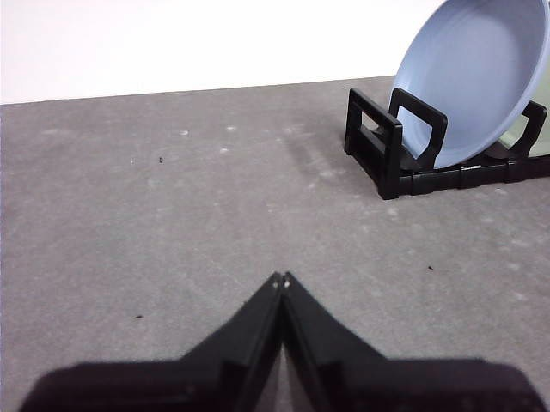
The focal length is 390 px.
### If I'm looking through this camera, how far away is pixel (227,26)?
~25.9in.

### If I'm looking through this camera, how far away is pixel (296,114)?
~23.3in.

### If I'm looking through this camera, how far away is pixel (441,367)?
~2.2in.

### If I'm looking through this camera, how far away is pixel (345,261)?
~12.3in.

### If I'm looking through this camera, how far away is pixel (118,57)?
~25.4in.

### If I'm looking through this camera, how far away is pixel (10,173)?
~17.2in.

